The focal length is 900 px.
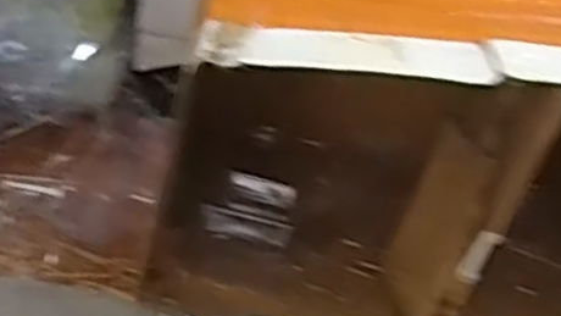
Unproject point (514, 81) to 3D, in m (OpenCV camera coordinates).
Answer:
(0.127, -0.042, 0.512)

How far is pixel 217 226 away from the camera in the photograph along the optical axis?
0.651m

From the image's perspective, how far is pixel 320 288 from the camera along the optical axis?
0.632 m

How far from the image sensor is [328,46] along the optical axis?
49.6 centimetres

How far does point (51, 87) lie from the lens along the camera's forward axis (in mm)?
720

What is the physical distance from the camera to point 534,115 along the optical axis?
518mm

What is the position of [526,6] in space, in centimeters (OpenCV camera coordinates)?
(15.5, -9.6, 59.3)

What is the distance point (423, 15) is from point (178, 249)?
0.749 ft

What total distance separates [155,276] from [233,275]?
57 mm

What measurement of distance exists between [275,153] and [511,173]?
239 mm

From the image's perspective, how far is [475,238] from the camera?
22.23 inches

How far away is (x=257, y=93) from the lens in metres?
0.722

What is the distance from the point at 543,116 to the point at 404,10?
0.113 meters

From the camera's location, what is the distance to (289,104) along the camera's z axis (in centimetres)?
73.0

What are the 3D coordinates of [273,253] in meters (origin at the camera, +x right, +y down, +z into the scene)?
(-0.005, 0.068, 0.648)

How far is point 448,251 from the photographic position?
1.885ft
